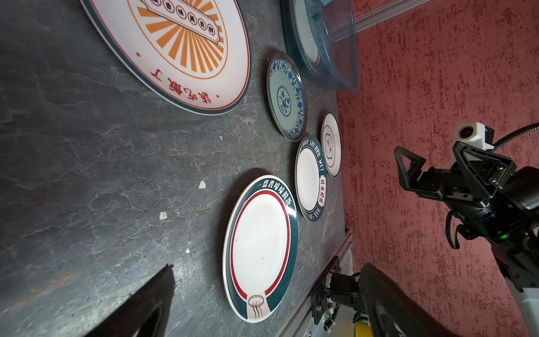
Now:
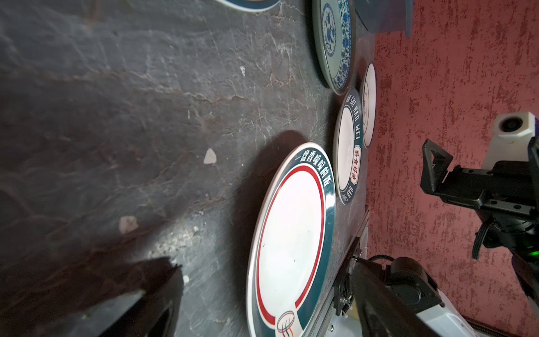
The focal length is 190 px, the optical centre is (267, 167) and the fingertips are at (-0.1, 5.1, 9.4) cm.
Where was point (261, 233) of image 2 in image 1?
[233, 231]
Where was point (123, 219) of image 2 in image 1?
[161, 213]
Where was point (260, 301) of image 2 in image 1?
[234, 279]
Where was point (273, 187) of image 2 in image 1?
[239, 202]
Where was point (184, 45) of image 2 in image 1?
[190, 132]
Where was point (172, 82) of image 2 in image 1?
[184, 150]
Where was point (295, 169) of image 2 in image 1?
[259, 192]
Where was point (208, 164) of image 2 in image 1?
[201, 188]
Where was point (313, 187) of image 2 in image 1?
[277, 206]
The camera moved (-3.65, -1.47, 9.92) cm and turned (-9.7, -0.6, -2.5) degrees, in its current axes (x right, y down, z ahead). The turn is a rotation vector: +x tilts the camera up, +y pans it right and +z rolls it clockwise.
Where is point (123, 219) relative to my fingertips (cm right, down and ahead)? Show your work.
In image 1: (161, 213)
Lens distortion: small
With the camera's turn undone = (161, 213) rotated by (9.7, 0.6, 2.5) degrees = (165, 175)
Shift in y = 175 − 219 = -44 px
Pixels from centre = 175 − 167 = 8 px
Depth = (focal length × move down − pixels from centre × move ahead) / shift = (190 × (-1.47) − 8 × 9.92) / (-44) = (-279.3 − 79.36) / (-44) = -358.66 / (-44) = 8.2 cm
Right of the camera = (x − centre x) × depth / focal length = (123 − 267) × 8.2 / 190 = -6.2 cm
Down from the camera = (y − centre y) × depth / focal length = (219 − 167) × 8.2 / 190 = 2.2 cm
Offset = (right, down, depth) − fingertips = (-6.2, 2.2, 8.2) − (-0.1, 5.1, 9.4) = (-6.1, -2.9, -1.2) cm
Would closing now pinch that exact spot? no
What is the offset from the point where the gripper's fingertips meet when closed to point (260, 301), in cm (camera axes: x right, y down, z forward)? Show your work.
In image 1: (234, 279)
Lens distortion: small
With the camera's turn undone = (234, 279) rotated by (9.7, 0.6, 2.5) degrees = (235, 238)
Shift in y = 238 − 301 = -63 px
Pixels from centre = 238 − 167 = 71 px
Depth = (focal length × move down − pixels from centre × move ahead) / shift = (190 × (-1.47) − 71 × 9.92) / (-63) = (-279.3 − 704.32) / (-63) = -983.62 / (-63) = 15.6 cm
Right of the camera ≈ -0.6 cm
Down from the camera ≈ 10.3 cm
Offset = (right, down, depth) − fingertips = (-0.6, 10.3, 15.6) − (-0.1, 5.1, 9.4) = (-0.5, 5.2, 6.2) cm
Would closing now pinch that exact spot? no
